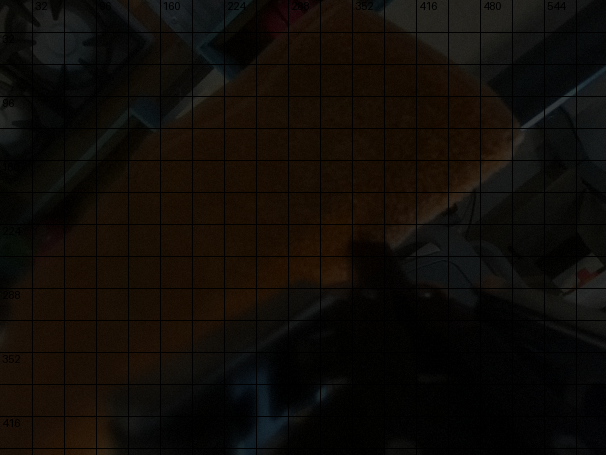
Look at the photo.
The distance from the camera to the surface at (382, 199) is 173 mm.
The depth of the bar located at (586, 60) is 159 mm.
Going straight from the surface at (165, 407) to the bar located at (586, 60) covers 169 mm.
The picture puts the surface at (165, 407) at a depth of 85 mm.
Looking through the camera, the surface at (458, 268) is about 1001 mm away.
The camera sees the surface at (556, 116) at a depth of 1478 mm.
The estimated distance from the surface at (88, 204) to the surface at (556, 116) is 1443 mm.
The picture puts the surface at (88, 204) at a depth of 563 mm.
